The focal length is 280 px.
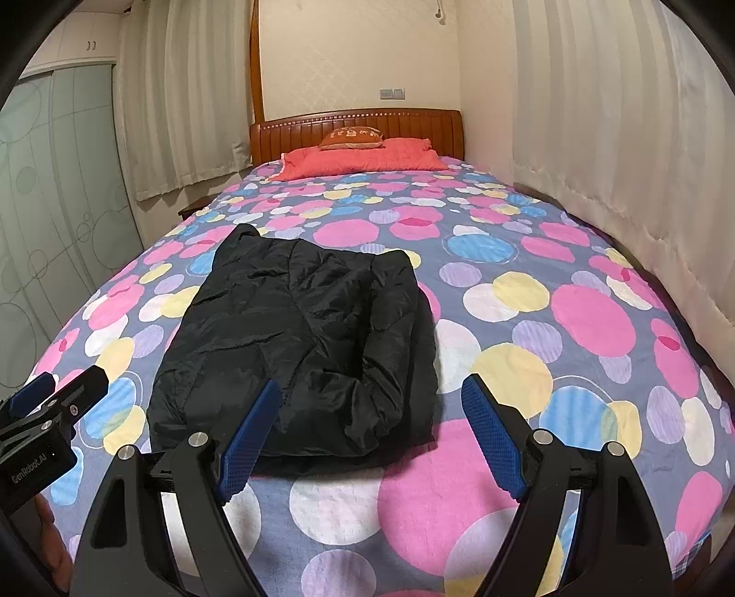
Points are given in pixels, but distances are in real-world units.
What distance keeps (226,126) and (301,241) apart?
189.0cm

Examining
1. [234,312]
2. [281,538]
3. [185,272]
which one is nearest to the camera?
[281,538]

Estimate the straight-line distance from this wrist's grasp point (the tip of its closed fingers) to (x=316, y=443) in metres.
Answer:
0.079

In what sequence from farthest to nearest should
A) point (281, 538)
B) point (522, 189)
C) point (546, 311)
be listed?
point (522, 189) > point (546, 311) > point (281, 538)

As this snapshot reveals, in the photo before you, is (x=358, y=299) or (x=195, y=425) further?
(x=358, y=299)

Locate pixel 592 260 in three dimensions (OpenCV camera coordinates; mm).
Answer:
(503, -109, 496)

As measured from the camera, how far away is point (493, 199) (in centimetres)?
87.9

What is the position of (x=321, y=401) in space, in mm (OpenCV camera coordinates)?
(-33, 62, 180)

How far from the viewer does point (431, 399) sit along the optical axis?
24.2cm

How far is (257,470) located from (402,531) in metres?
0.134

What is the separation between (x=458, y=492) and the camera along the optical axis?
19.6cm

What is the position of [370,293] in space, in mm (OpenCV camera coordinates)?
(-1, -15, 301)

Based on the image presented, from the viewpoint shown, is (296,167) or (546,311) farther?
(296,167)

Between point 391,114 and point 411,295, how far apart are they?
1.797 meters

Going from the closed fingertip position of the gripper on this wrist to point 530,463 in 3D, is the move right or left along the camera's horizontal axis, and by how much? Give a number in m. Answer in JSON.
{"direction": "right", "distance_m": 0.045}

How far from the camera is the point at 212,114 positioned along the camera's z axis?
141.2 centimetres

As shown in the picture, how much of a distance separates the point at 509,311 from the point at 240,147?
2000 millimetres

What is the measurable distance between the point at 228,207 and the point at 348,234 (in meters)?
0.698

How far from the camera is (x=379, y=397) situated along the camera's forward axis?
21.3cm

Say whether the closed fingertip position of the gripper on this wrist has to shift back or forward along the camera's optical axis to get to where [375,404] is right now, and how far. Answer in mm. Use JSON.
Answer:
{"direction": "forward", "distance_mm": 74}

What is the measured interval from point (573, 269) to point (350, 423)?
53.3cm

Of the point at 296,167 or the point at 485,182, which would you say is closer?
the point at 485,182

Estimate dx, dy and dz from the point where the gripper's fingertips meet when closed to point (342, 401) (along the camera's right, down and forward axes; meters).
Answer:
(-0.021, 0.027, 0.056)

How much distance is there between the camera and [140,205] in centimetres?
177.2

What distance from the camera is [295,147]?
165.6 cm

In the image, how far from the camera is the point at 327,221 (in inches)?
28.57

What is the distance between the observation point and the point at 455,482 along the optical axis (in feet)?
0.667
